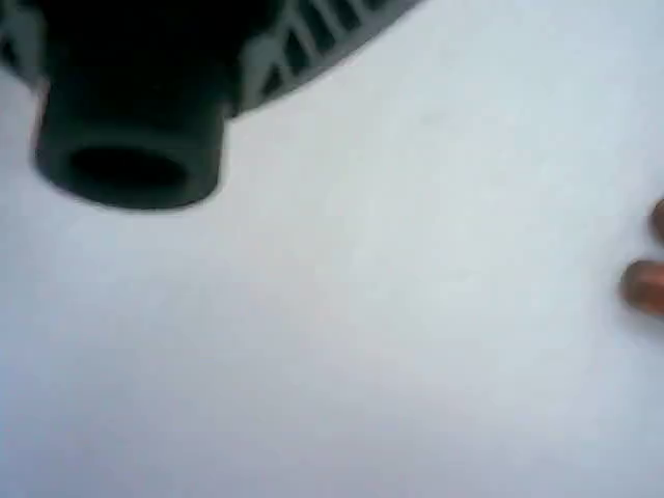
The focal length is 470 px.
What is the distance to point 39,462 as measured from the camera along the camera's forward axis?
0.798 feet

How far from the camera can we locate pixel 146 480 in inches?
9.32

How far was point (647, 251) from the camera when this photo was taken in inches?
7.56

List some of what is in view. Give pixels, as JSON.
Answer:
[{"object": "black sleeve", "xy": [130, 140]}]
